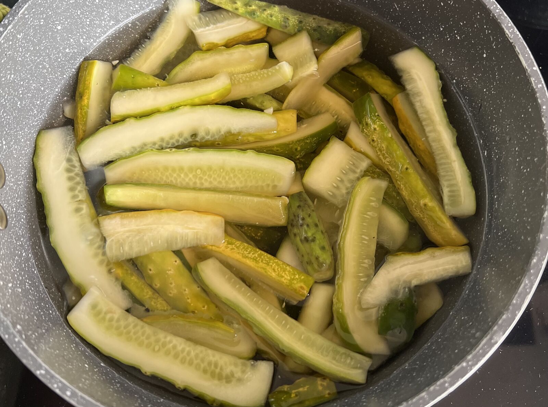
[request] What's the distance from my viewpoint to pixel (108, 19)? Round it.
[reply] about 27 cm
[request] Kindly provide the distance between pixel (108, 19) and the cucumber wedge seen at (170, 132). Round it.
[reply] about 7 cm
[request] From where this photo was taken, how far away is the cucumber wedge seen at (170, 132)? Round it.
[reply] about 25 cm
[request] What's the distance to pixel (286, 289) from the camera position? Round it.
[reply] about 25 cm
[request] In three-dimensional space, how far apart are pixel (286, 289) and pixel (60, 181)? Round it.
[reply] about 11 cm
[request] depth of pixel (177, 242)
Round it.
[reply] about 25 cm
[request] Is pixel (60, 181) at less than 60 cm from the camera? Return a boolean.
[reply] true
